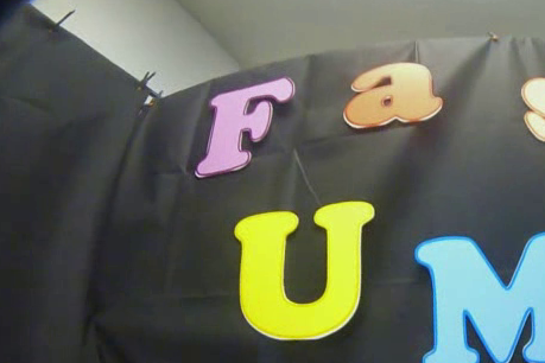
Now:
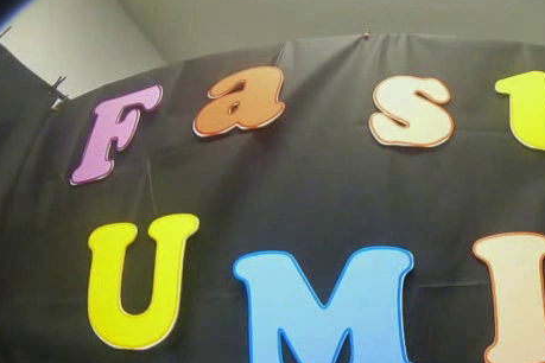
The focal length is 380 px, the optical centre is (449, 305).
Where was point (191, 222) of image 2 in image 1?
[366, 210]
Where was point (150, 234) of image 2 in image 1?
[316, 222]
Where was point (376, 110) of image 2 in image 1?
[529, 109]
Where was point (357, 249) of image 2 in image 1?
[534, 235]
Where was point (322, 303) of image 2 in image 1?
[504, 284]
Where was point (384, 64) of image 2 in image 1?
[520, 66]
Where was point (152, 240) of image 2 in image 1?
[320, 228]
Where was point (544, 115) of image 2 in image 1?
out of view
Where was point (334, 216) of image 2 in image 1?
[503, 205]
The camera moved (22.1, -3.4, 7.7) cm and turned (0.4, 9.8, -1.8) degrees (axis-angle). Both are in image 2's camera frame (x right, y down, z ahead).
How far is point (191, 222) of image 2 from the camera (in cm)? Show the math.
Match in image 1: (366, 210)
Lens distortion: too large to triangulate
Depth by eye: about 61.2 cm
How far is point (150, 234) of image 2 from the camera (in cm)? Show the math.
Match in image 1: (316, 222)
Lens distortion: too large to triangulate
Depth by eye: about 58.8 cm
